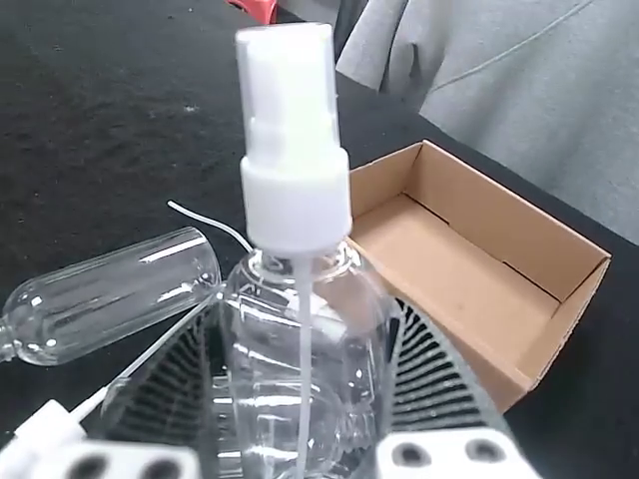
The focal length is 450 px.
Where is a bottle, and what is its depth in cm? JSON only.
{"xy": [70, 311], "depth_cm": 21.5}
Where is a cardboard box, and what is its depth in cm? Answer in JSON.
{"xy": [502, 274], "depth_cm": 32.7}
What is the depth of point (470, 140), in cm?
62.0
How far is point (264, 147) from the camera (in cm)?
9.0
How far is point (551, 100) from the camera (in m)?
0.55
